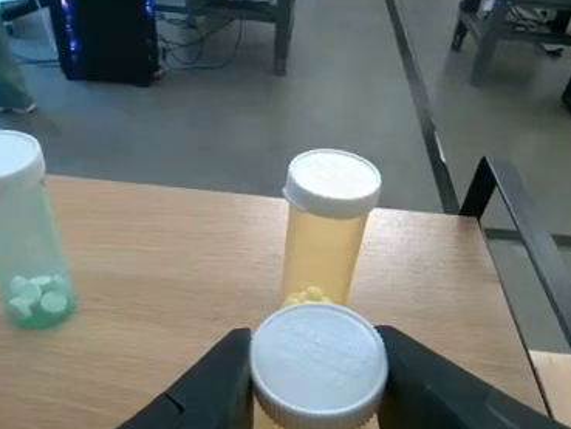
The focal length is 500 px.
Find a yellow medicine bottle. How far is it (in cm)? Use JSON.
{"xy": [333, 178], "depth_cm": 14.0}
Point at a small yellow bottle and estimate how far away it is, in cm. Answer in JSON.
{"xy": [316, 347], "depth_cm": 9.6}
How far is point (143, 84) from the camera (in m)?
2.62
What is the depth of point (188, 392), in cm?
7.5
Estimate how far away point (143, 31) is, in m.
2.45
